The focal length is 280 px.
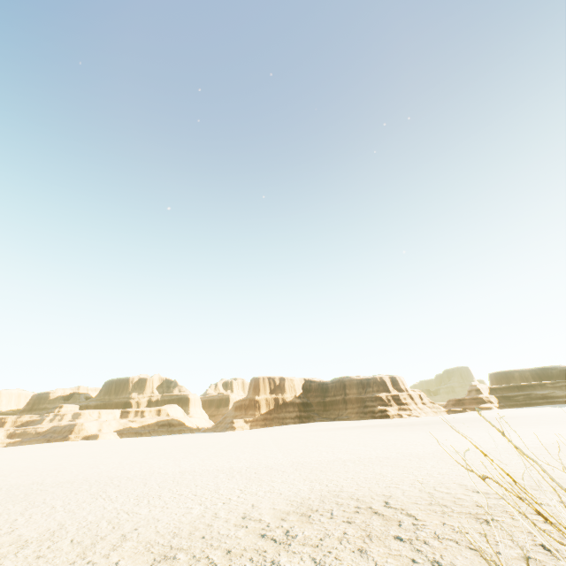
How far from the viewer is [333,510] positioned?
13.7ft

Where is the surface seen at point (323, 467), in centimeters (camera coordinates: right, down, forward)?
(116, 529, 812)

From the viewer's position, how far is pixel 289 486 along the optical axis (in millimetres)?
5957

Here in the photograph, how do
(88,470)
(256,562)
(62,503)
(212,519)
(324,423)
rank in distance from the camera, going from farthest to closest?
(324,423)
(88,470)
(62,503)
(212,519)
(256,562)

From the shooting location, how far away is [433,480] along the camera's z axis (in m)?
5.54

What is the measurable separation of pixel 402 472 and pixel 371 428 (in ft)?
102

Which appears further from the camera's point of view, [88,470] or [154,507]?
[88,470]

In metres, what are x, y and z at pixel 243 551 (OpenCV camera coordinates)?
(-0.42, 2.88, 3.03)

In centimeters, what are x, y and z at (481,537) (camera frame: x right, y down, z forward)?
(206, 264, 294)

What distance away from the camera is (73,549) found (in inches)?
135

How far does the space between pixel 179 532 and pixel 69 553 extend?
1.22 m

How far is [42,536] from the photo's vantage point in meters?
4.01

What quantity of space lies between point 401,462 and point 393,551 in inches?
245

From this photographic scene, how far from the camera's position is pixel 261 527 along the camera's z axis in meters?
3.71

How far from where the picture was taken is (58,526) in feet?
14.5

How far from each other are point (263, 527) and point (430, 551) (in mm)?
2035

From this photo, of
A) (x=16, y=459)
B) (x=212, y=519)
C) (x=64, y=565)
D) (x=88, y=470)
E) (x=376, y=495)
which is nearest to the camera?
(x=64, y=565)

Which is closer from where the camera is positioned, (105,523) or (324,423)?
(105,523)

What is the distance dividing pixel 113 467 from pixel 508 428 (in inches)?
865

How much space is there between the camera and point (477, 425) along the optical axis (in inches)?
899

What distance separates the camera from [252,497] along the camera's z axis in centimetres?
530

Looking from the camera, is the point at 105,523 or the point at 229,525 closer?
the point at 229,525

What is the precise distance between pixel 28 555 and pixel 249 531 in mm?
2605
